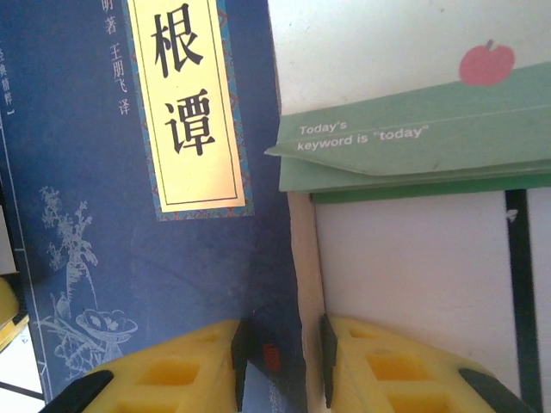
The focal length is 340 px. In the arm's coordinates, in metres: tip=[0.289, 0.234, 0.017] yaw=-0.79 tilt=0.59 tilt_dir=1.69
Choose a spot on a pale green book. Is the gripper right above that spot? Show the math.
Pale green book: pixel (413, 142)
Where the gripper would land: (283, 334)
Error right in the picture ≈ 0.032 m
Error up in the picture ≈ 0.050 m
Picture right, in the arm's axes = (cos(yaw), sin(yaw)) = (cos(-0.79), sin(-0.79)) = (0.704, -0.710)
Picture up, in the arm's axes = (-sin(yaw), cos(yaw)) = (0.710, 0.704)
Move = error right × picture right + error up × picture up = 0.032 × (0.704, -0.710) + 0.050 × (0.710, 0.704) = (0.058, 0.012) m
New position = tip + move = (0.289, 0.234) + (0.058, 0.012) = (0.347, 0.246) m
Length of the move = √(0.058² + 0.012²) = 0.059 m
Lined up (within 0.02 m)? 0.059 ≥ 0.02, so no
